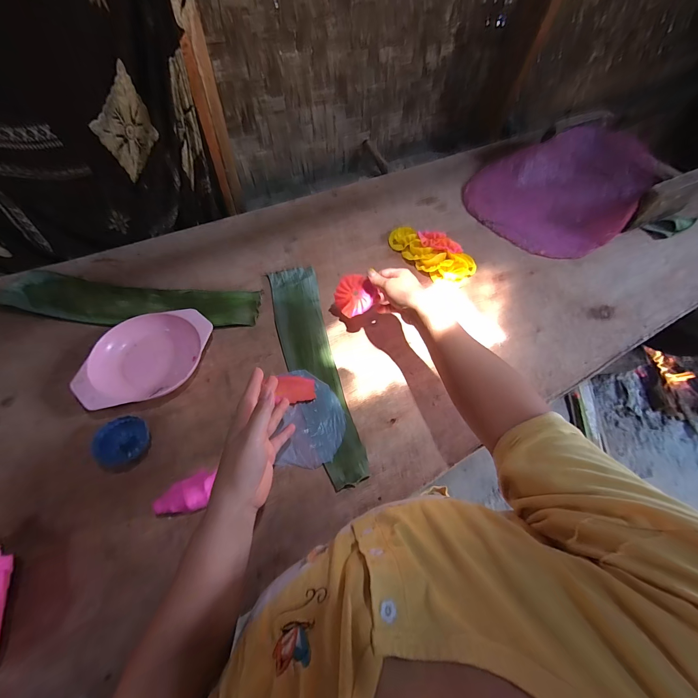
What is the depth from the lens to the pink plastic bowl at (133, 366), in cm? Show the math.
Edges: (76, 373), (205, 347)
Physical size across the view ≈ 19.8 cm
Size in pixels = √((205 - 76)² + (373 - 347)²) = 132 px
Focal length ≈ 310 px
Distance = focal length · physical size / size in pixels = 310 · 19.8 / 132 = 46.5 cm
